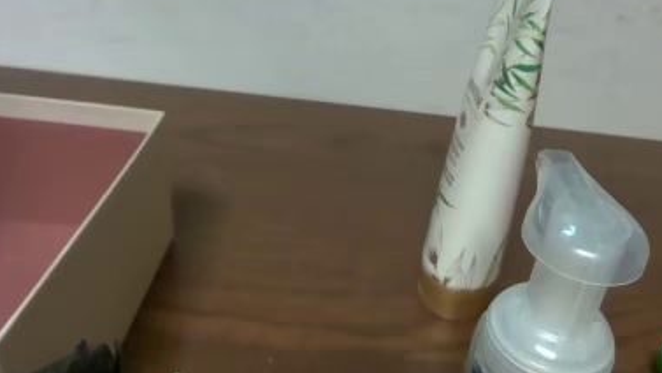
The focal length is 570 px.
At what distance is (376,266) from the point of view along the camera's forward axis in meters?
0.39

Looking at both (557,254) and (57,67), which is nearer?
(557,254)

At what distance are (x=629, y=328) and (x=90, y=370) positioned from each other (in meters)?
0.35

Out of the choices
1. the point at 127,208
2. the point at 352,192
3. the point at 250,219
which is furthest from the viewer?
the point at 352,192

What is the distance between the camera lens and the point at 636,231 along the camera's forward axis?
0.486ft

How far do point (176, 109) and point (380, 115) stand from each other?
203 mm

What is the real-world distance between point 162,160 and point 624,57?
1.566 feet

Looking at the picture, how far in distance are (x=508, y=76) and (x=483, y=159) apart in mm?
46

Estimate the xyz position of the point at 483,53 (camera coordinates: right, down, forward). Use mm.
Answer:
(79, -68, 287)

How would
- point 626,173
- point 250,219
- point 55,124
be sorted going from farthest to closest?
point 626,173 → point 250,219 → point 55,124

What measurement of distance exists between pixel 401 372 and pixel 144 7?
0.44 metres

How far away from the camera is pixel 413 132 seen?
571mm

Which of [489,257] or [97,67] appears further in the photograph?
[97,67]

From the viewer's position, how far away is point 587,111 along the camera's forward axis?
604mm

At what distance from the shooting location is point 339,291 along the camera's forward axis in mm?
365

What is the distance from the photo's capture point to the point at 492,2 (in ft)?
1.80

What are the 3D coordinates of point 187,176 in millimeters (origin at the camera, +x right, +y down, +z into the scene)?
(-112, -8, 469)

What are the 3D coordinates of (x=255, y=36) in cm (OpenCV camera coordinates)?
(-7.4, -15.1, 58.6)

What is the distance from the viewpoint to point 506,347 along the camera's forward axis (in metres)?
0.17

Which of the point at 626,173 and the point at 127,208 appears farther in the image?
the point at 626,173

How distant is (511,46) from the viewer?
10.23 inches

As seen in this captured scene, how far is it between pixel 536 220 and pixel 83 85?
55.2cm

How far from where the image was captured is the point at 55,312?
23.7cm
